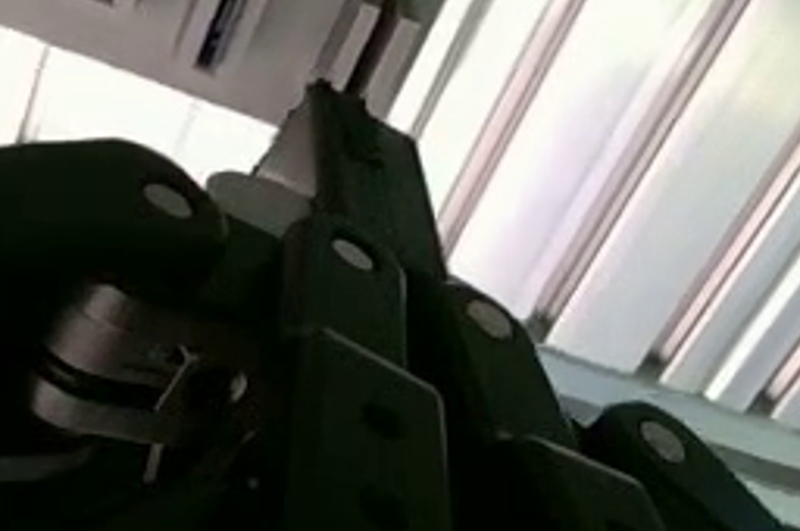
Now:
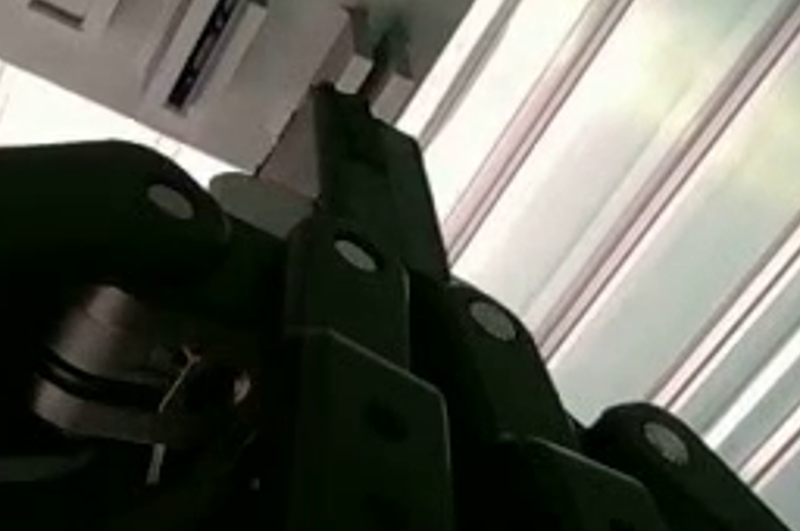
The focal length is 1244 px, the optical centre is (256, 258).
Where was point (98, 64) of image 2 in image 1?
[131, 35]
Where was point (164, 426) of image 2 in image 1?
moved
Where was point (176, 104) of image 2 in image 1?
[204, 65]
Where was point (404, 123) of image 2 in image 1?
[419, 68]
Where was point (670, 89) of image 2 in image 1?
[664, 16]
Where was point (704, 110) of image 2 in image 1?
[698, 36]
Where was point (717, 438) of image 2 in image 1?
[744, 354]
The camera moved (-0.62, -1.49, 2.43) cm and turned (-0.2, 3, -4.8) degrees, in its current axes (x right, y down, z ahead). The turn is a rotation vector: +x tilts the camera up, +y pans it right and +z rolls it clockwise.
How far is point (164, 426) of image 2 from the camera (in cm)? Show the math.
Match in image 1: it moved, so can't triangulate
Depth ≈ 11.2 cm
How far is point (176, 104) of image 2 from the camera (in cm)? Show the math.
Match in image 1: (204, 65)
Lens distortion: small
Corrected for the turn = (204, 65) rotated by (0.2, -3, 4.8) degrees = (155, 54)
Shift in y = 54 - 104 = -50 px
Pixels from centre = 54 - 258 = -204 px
Depth = (focal length * move down - pixels from centre * move ahead) / shift = (1244 * (-1.49) - (-204) * 2.43) / (-50) = (-1853.56 - (-495.72)) / (-50) = -1357.84 / (-50) = 27.2 cm
